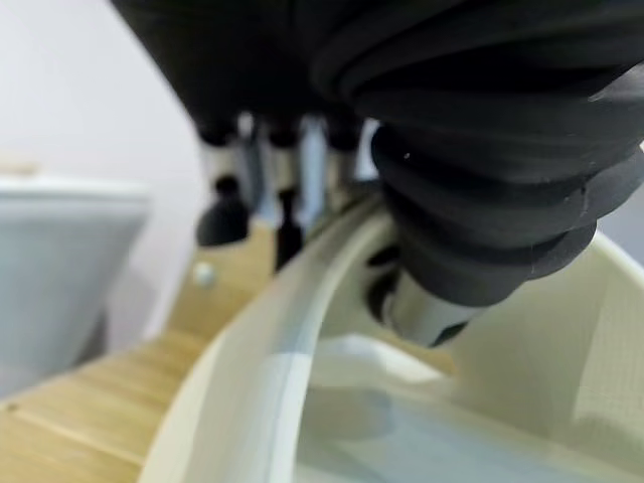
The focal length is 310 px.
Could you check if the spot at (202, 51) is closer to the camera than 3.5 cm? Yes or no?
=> No.
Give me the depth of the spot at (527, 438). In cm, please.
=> Its depth is about 15.4 cm.
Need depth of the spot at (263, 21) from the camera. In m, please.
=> Approximately 0.067 m.
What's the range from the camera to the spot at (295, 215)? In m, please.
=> That's 0.122 m.
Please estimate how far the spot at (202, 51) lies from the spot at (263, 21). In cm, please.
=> Close to 1.8 cm.
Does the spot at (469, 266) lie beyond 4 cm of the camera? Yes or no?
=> Yes.
